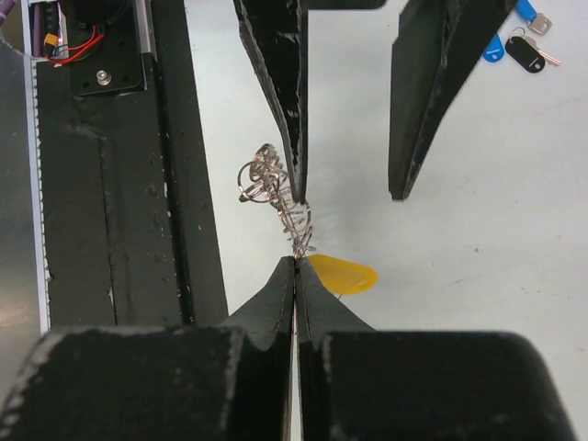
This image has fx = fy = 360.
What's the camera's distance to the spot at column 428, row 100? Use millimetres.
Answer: 119 millimetres
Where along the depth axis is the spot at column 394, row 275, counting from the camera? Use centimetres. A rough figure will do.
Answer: 34 centimetres
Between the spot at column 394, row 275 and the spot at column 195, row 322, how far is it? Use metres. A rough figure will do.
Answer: 0.19 metres
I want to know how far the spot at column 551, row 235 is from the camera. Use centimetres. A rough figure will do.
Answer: 35 centimetres
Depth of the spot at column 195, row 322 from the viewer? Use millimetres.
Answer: 333 millimetres
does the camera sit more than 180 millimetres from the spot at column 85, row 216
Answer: yes
